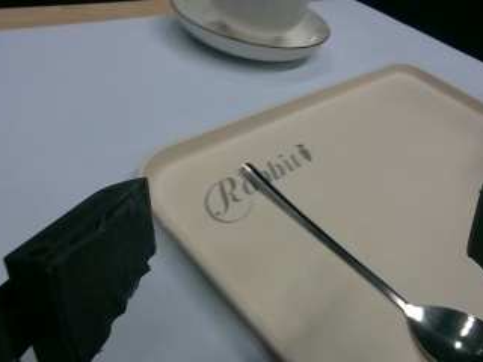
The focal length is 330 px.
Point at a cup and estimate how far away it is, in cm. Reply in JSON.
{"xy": [257, 18], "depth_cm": 32.1}
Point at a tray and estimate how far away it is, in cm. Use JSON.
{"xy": [379, 150], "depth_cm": 28.3}
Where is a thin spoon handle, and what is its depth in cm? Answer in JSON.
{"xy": [252, 175], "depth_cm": 22.3}
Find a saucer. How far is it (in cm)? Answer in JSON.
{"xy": [242, 47], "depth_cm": 31.5}
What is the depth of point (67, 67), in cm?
26.9
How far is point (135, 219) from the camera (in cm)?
7.9
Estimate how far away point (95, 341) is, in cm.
6.2
